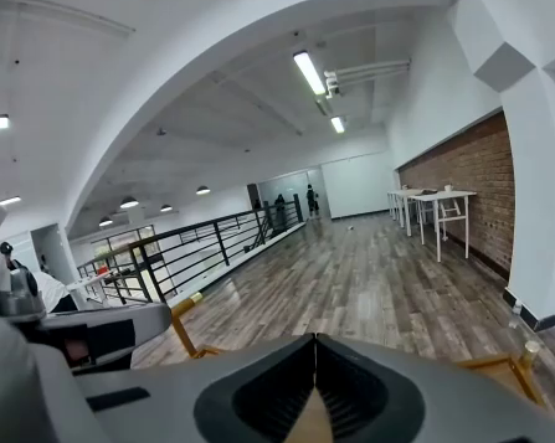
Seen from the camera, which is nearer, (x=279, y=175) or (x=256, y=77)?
(x=256, y=77)

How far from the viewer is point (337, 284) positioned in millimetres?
1863

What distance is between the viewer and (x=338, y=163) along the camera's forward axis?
17.128 ft

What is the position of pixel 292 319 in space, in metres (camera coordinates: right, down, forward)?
(0.105, 0.836, 1.476)

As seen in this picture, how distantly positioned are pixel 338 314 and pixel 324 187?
4477 millimetres

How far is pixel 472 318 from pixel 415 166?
3557 millimetres

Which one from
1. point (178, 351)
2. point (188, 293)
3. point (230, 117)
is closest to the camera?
point (178, 351)

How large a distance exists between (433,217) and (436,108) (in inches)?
75.65

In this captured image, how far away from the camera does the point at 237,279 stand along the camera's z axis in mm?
2888

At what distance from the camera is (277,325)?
1452 mm

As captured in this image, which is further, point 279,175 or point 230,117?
point 279,175

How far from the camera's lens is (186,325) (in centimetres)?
182.2

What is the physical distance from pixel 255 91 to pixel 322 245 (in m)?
3.327

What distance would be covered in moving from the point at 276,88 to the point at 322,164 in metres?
2.529

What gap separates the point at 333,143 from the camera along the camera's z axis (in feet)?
16.981

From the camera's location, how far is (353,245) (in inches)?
121.12

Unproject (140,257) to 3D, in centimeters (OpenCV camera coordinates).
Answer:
(-178.7, 41.2, 223.3)

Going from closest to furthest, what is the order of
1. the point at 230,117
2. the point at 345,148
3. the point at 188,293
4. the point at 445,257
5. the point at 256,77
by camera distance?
the point at 445,257 < the point at 188,293 < the point at 256,77 < the point at 230,117 < the point at 345,148

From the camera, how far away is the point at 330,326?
48.50 inches

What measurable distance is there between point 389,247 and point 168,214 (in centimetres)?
602.5

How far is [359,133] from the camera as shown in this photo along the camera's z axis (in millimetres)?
4912

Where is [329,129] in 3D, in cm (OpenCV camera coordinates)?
(142.0, -271.2, 512.7)

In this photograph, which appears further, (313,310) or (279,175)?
(279,175)
